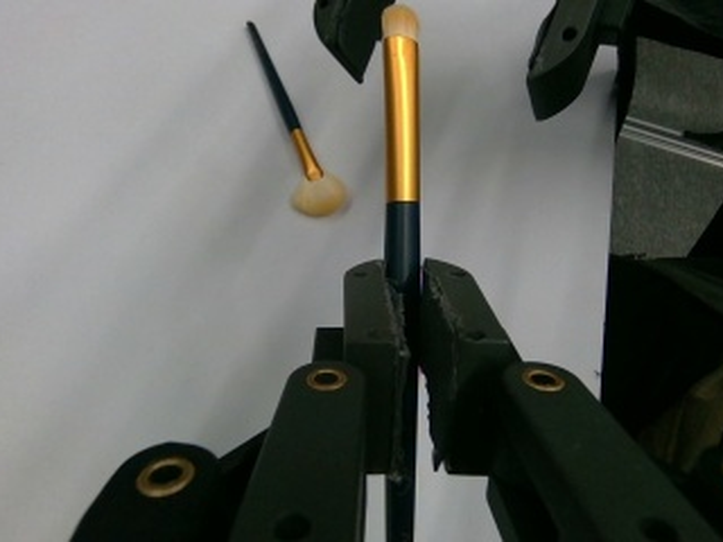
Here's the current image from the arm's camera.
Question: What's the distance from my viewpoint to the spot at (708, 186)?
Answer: 44.5in

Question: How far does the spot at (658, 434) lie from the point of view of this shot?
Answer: 10.6in

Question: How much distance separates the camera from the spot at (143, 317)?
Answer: 7.9in

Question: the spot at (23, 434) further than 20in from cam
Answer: no

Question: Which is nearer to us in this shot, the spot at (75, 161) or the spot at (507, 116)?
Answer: the spot at (75, 161)

